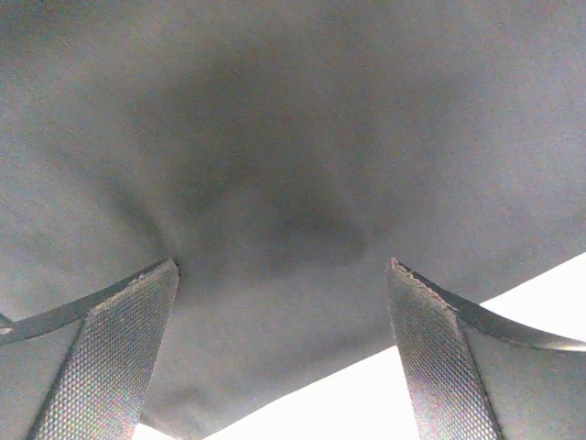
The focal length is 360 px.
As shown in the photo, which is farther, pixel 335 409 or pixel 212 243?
pixel 335 409

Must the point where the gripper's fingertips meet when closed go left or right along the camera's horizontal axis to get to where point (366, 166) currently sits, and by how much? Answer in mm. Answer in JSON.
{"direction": "right", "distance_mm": 36}

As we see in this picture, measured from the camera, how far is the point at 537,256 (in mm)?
181

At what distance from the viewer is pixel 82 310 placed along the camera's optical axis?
0.296 ft

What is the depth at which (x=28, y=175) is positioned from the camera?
0.426 ft

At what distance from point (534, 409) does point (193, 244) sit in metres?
0.13

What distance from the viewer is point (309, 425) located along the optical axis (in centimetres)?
23.3

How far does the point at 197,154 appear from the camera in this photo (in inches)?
5.25

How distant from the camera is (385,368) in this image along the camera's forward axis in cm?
21.2

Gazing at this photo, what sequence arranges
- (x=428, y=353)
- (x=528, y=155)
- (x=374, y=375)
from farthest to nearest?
(x=374, y=375) → (x=528, y=155) → (x=428, y=353)

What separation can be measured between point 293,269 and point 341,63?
0.292 feet

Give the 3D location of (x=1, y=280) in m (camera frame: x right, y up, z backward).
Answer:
(-0.123, -0.024, -0.150)

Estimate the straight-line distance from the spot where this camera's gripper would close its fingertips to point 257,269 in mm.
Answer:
18

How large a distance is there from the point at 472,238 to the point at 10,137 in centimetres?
19.2

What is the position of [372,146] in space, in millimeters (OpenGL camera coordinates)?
(31, 30, -140)

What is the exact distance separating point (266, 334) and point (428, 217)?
98mm

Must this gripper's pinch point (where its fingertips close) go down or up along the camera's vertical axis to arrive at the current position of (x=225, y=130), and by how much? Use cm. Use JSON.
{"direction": "up", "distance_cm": 5.0}

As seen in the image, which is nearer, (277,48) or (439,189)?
(277,48)

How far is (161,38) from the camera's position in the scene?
113mm

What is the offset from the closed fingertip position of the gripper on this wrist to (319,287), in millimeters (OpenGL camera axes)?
(19, -14, -24)

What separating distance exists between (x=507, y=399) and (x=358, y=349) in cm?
14.4

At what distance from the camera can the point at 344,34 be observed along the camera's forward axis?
11.9 centimetres

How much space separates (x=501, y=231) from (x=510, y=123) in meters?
0.05

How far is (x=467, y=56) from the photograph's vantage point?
0.416 feet

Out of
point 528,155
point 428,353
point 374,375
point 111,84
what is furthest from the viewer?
point 374,375

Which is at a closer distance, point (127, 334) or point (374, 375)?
point (127, 334)

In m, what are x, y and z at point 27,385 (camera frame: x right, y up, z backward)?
(-0.048, -0.029, -0.065)
